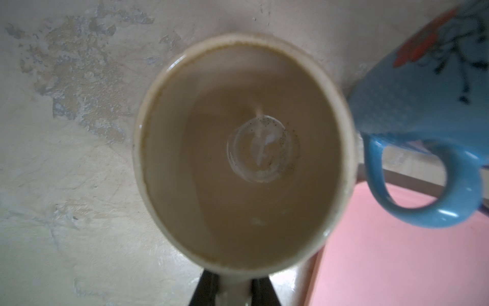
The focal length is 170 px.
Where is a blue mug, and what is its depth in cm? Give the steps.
Position in the image: (418, 102)
Edge pixels: (418, 32), (418, 226)
Span in pixels = 226 - 32 = 194 px
Physical span ~ 9.6 cm
Depth = focal length * physical span / span in pixels = 170 * 9.6 / 194 = 8.4 cm
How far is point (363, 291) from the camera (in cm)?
16.2
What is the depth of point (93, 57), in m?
0.160
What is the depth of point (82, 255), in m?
0.163
